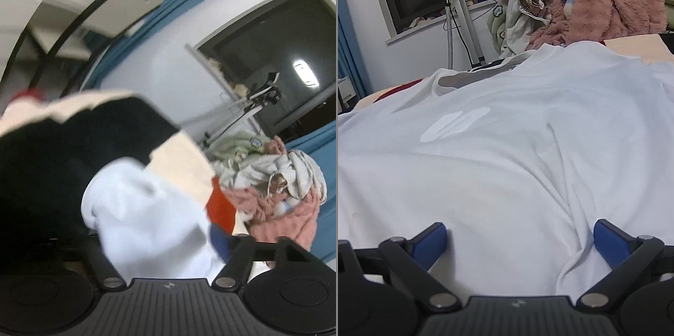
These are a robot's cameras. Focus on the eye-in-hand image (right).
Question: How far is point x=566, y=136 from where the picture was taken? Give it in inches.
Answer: In camera coordinates, point x=566, y=136 has a depth of 8.5 in.

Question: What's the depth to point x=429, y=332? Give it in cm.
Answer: The distance from the camera to point x=429, y=332 is 4.9 cm.

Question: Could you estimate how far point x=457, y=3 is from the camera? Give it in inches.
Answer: The camera sees point x=457, y=3 at a depth of 43.2 in.

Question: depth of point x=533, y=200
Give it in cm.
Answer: The distance between the lens and point x=533, y=200 is 16.9 cm.

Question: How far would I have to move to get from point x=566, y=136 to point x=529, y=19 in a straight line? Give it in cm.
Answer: Going straight from point x=566, y=136 to point x=529, y=19 covers 97.6 cm.

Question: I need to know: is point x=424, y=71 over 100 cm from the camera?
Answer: Yes.

